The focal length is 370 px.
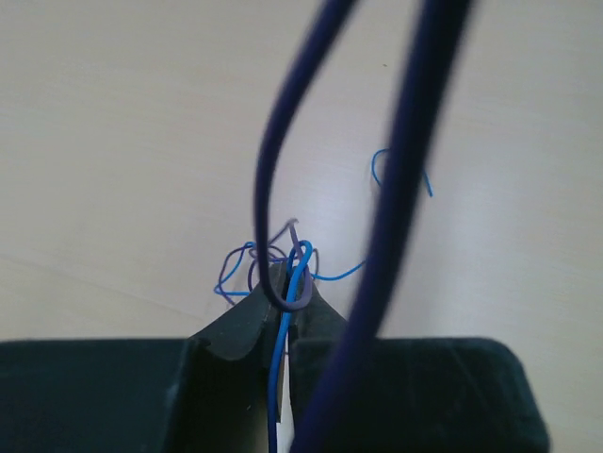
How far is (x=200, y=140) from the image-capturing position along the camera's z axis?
0.298 meters

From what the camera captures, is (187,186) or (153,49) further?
(153,49)

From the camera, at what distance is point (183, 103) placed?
0.312 m

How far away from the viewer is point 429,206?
0.884 ft

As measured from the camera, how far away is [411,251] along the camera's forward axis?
10.02 inches

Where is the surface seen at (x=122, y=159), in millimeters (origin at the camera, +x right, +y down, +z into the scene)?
(-147, -58, 296)

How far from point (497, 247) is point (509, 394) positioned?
254 millimetres

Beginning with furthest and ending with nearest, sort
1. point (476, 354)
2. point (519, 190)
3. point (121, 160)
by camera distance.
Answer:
point (121, 160) → point (519, 190) → point (476, 354)

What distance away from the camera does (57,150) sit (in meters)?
0.303

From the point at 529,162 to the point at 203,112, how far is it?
26.1cm

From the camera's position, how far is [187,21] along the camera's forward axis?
34.2 cm

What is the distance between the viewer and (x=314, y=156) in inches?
11.33

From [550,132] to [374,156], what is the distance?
13.9cm

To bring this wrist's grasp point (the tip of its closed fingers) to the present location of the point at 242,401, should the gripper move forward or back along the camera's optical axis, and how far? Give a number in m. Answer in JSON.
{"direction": "back", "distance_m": 0.096}

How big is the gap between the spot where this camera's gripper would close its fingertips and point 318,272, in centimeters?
11.0

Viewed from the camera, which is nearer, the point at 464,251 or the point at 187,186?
the point at 464,251

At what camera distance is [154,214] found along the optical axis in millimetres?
279

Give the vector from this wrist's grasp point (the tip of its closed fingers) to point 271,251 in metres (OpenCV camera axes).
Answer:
(-0.017, -0.002, 0.116)

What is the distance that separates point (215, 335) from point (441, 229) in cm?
22.0

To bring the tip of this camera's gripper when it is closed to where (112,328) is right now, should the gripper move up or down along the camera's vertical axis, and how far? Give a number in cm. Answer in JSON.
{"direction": "down", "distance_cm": 5.1}

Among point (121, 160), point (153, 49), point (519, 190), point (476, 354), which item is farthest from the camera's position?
point (153, 49)

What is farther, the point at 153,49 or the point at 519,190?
the point at 153,49

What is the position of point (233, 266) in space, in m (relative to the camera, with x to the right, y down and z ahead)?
(-0.050, 0.025, 0.262)

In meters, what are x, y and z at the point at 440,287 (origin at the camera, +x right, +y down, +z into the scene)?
(0.093, 0.038, 0.250)

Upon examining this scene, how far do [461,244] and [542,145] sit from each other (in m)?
0.107

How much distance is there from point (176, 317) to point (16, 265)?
13.2 cm

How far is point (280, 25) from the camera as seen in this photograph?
334 mm
